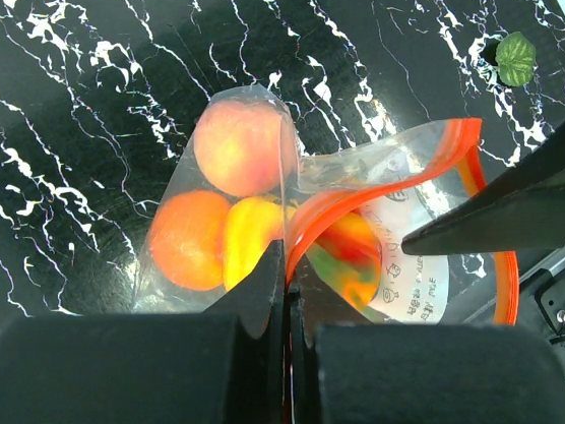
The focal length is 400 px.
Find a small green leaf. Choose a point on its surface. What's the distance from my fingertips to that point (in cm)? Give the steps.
Where the fingertips would meet: at (289, 251), depth ≈ 14.9 cm
Small green leaf: at (514, 53), depth ≈ 40.4 cm
Forward = object depth − fingertip depth = 40.4 − 14.9 = 25.5 cm
Right of the fingertips ≈ 22.9 cm
Down from the fingertips ≈ -17.0 cm
Distance = √(forward² + right² + down²) = √(25.5² + 22.9² + (-17.0)²) = 38.3 cm
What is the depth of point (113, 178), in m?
0.35
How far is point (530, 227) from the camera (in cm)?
15.2
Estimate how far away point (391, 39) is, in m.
0.39
